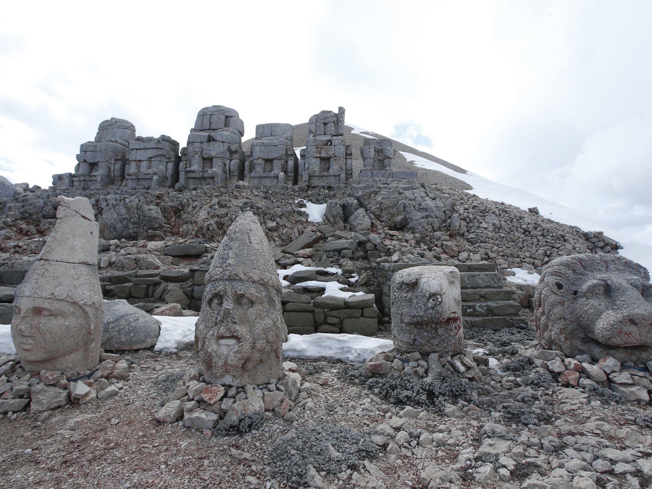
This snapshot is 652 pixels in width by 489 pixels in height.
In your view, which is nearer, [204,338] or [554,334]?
[204,338]

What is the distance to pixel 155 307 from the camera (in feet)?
22.6

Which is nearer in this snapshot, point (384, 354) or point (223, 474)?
point (223, 474)

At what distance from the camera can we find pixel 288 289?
23.3 ft

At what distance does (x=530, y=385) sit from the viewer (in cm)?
370

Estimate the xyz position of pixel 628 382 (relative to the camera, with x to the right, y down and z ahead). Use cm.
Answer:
(302, 138, 337)

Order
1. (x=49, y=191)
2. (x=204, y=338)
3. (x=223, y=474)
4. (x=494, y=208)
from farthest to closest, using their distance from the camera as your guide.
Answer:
1. (x=49, y=191)
2. (x=494, y=208)
3. (x=204, y=338)
4. (x=223, y=474)

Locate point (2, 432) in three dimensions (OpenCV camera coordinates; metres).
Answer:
(-2.68, 1.56, 3.04)

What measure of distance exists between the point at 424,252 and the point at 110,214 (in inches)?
439

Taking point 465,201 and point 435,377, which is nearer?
point 435,377

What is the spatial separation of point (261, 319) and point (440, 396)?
1.93 metres

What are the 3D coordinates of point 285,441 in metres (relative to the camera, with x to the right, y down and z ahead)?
(-0.31, 1.53, 2.75)

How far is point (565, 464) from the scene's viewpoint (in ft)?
7.75

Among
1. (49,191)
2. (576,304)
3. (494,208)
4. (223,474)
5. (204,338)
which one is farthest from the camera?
(49,191)

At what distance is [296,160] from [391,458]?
14390mm

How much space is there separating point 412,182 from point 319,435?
1108 cm

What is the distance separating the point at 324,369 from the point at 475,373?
1.77 m

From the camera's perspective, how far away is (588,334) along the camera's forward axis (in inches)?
153

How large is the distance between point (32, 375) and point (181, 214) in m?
10.1

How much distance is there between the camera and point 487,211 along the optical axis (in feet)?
39.5

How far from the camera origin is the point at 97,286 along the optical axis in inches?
160

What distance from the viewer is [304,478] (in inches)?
92.2

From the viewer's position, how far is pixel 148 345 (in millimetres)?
4849
